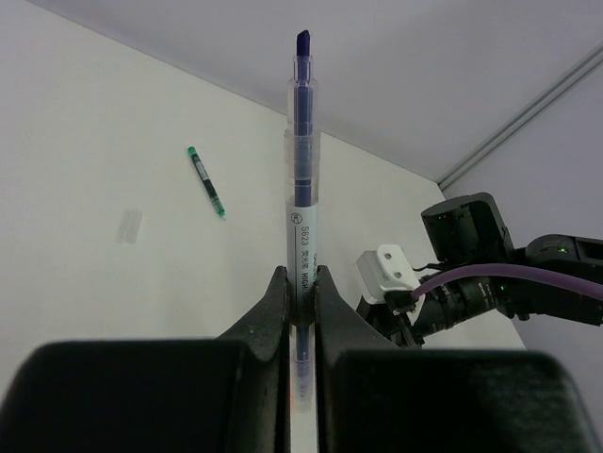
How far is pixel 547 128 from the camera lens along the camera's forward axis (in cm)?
86.9

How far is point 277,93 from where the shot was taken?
721mm

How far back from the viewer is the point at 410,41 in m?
0.695

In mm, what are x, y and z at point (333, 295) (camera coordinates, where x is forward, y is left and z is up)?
(111, -8, -20)

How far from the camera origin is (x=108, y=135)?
0.447m

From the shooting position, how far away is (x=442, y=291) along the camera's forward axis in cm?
36.3

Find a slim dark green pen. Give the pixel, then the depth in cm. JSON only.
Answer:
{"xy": [207, 183], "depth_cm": 48.8}

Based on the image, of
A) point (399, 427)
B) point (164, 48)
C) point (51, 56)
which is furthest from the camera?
point (164, 48)

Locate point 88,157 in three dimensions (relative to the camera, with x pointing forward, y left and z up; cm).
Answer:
(41.1, 24.5, 8.0)

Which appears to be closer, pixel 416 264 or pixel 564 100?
pixel 416 264

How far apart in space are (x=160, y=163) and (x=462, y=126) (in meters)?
0.736

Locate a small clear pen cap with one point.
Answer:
(129, 225)

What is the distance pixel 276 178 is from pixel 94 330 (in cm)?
35.5

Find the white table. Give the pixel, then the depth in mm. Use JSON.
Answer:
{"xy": [85, 123], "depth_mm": 437}

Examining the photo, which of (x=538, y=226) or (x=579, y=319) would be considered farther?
(x=538, y=226)

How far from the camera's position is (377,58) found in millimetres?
707

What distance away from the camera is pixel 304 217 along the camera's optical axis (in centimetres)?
11.4

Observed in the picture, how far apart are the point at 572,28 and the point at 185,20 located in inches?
29.77

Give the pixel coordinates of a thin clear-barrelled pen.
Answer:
(301, 189)

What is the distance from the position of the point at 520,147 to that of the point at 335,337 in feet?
3.327

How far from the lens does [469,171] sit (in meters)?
1.019
